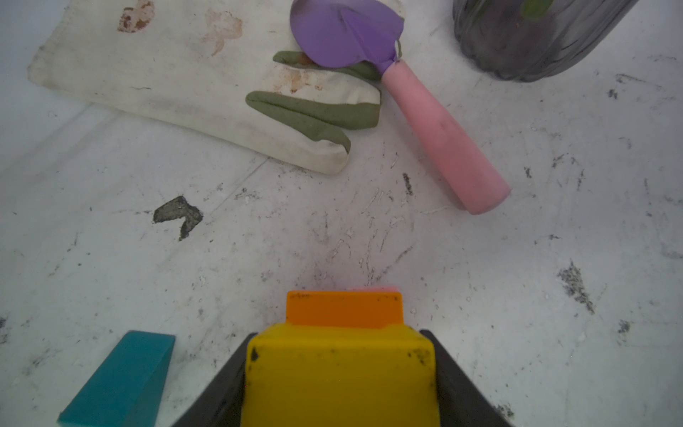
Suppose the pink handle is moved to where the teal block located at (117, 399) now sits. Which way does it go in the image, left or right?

left

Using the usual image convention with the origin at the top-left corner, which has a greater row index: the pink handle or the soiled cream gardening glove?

the pink handle

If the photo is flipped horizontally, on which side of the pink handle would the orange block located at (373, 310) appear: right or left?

right

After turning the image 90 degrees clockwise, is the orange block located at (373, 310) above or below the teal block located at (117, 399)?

below

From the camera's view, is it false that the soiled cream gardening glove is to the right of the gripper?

yes

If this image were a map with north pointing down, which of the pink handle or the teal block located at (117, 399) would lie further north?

the teal block

